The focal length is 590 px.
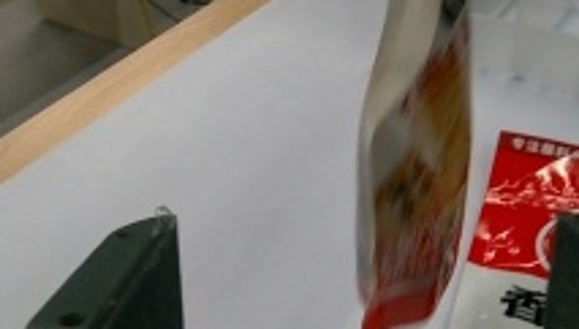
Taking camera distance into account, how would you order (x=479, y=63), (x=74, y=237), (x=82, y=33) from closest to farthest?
(x=74, y=237)
(x=479, y=63)
(x=82, y=33)

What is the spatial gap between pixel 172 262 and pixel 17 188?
38.1cm

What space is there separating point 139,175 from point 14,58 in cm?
170.8

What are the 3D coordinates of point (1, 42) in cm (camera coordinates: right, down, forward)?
(-95.0, -39.9, 201.2)

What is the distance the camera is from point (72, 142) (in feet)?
1.524

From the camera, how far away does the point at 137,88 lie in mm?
551

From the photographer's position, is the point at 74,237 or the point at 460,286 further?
the point at 74,237

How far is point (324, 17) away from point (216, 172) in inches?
8.82

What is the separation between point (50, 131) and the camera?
515 millimetres

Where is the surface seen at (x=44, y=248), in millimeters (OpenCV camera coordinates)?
(-157, 55, 379)

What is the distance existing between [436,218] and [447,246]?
0.018m

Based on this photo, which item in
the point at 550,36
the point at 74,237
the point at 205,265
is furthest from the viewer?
the point at 550,36

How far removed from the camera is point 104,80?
573 mm

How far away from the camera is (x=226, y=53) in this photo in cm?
54.0

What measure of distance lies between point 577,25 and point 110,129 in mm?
389

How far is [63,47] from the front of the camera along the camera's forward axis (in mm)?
1937

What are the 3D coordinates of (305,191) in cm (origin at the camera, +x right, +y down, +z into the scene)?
(1.1, 1.8, 38.6)

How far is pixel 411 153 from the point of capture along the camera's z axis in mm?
148

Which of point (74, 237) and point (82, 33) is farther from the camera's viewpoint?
point (82, 33)

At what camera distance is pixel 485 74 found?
0.460 metres

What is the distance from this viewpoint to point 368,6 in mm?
570

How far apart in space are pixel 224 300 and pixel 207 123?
0.172 meters

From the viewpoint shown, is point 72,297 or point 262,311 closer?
point 72,297
